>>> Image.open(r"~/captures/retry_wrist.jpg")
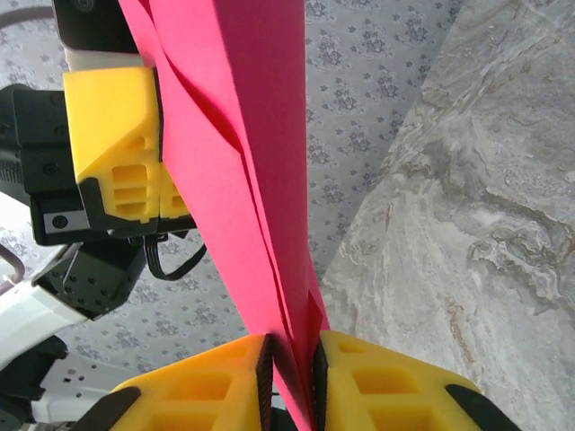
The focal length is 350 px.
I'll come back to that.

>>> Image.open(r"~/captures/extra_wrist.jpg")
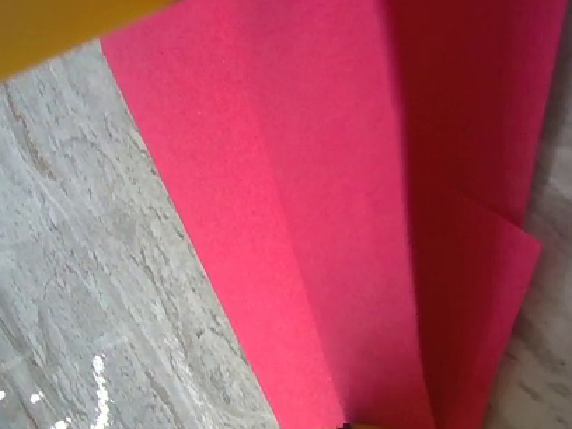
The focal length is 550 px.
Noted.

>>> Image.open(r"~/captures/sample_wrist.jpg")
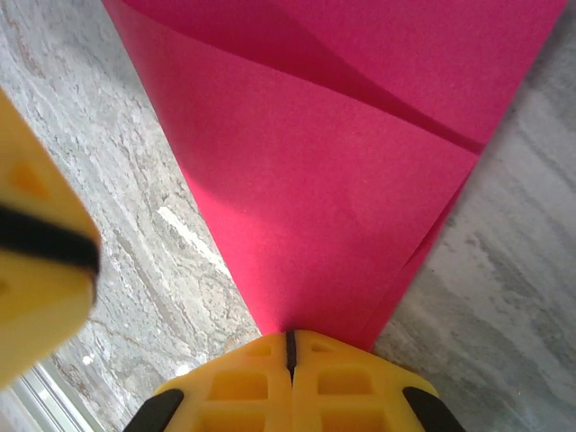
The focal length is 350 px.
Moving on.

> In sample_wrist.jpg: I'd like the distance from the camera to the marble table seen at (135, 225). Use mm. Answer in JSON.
{"estimate_mm": 118}
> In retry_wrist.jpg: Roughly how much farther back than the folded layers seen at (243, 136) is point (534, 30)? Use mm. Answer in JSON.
{"estimate_mm": 333}
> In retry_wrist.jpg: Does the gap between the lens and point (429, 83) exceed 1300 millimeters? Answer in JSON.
{"estimate": false}
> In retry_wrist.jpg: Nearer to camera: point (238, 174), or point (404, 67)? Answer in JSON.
{"estimate": "point (238, 174)"}
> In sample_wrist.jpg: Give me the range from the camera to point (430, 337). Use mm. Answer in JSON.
{"estimate_mm": 73}
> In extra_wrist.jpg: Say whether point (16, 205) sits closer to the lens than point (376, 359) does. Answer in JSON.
{"estimate": false}
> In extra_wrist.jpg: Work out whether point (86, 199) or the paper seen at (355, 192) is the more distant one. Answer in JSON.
{"estimate": "point (86, 199)"}
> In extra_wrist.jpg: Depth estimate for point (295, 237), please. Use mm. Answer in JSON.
{"estimate_mm": 89}
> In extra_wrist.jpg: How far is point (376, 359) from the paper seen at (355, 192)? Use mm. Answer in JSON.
{"estimate_mm": 26}
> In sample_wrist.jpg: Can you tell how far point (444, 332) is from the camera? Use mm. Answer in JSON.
{"estimate_mm": 72}
